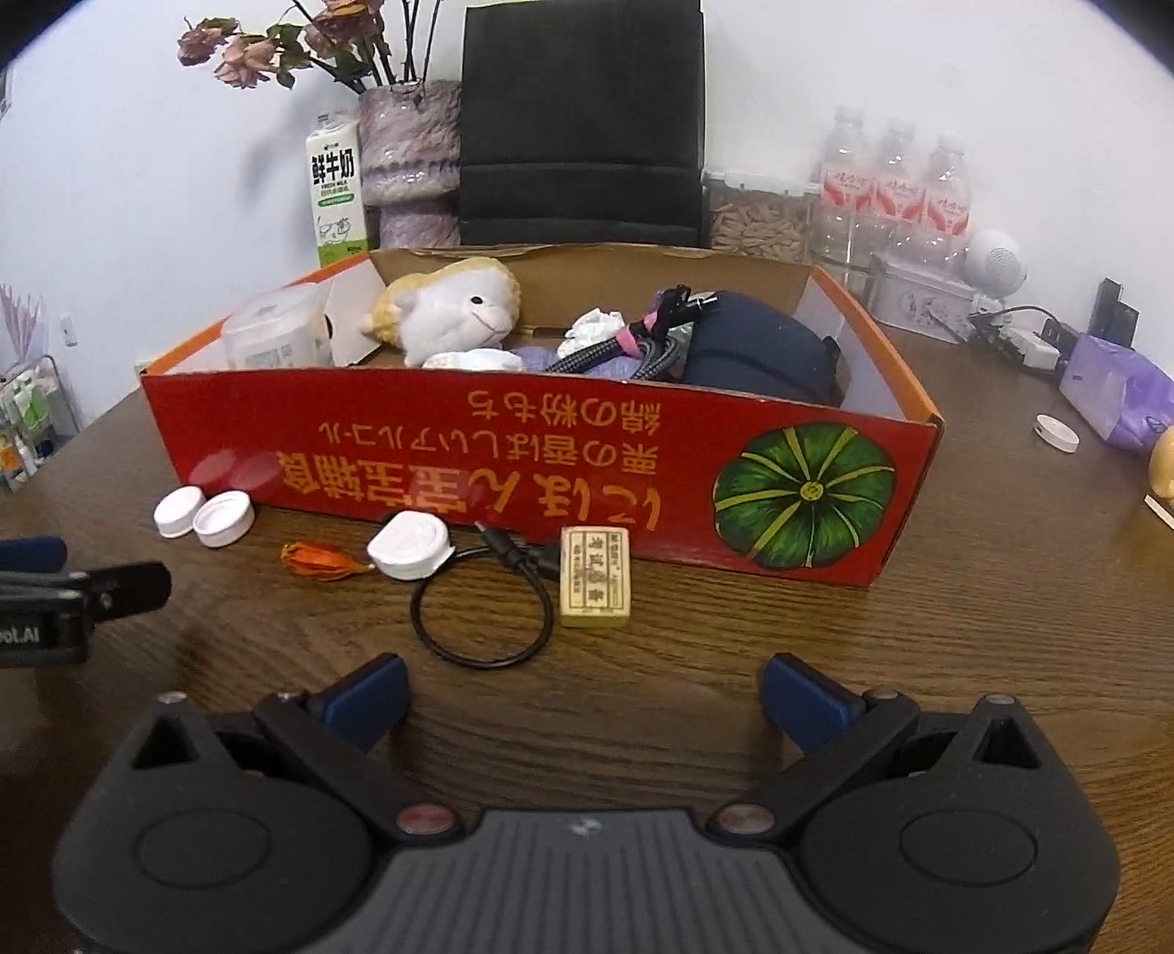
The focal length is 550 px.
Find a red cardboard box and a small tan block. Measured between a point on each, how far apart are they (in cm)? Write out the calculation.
Red cardboard box: at (440, 462), depth ≈ 18.1 cm
Small tan block: at (594, 576), depth ≈ 16.9 cm
Offset across the image ≈ 6.4 cm
Depth offset = 18.1 − 16.9 = 1.2 cm
Total distance = √(offset across the image² + depth offset²) = √(6.4² + 1.2²) = 6.5 cm
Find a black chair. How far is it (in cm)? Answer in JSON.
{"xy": [580, 117], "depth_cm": 42.5}
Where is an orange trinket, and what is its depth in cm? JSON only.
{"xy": [319, 561], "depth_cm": 18.0}
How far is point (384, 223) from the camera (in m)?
0.538
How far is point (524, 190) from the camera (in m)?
0.484
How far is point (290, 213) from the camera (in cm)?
64.9
